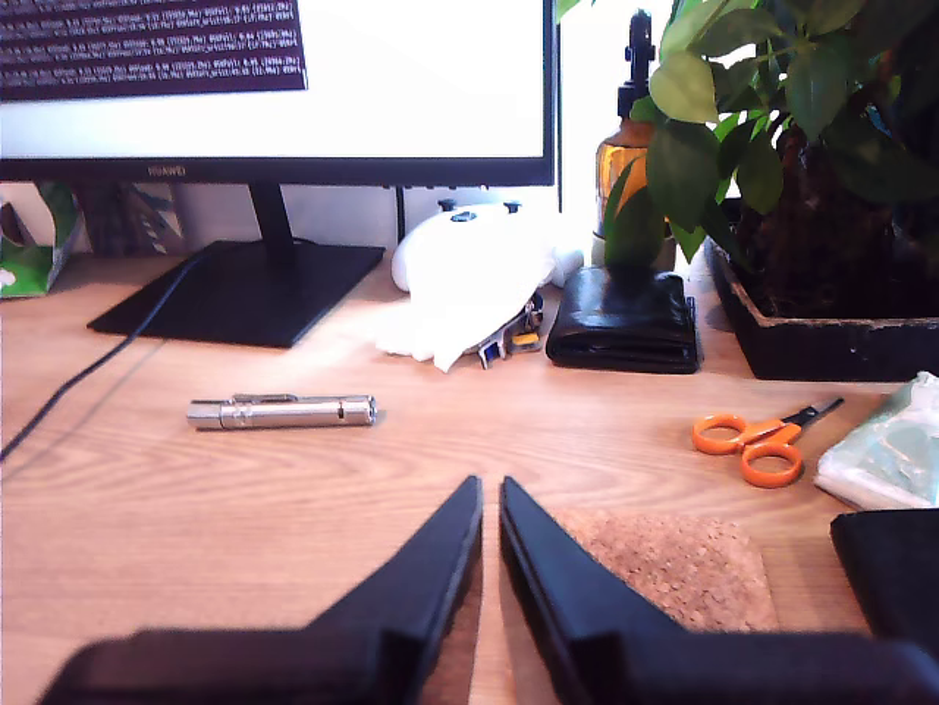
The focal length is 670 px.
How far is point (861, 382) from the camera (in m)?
0.394
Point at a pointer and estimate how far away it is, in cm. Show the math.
Pixel: (282, 413)
Endpoints: (188, 411), (377, 411)
Size in pixels = 377 - 188 = 189 px
Real size ~ 11.3 cm
Depth = focal length * real size / size in pixels = 670 * 11.3 / 189 = 40.1 cm
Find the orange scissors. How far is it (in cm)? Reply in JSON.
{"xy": [751, 445], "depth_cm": 34.4}
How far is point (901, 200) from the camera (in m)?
0.363
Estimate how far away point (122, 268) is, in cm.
64.7
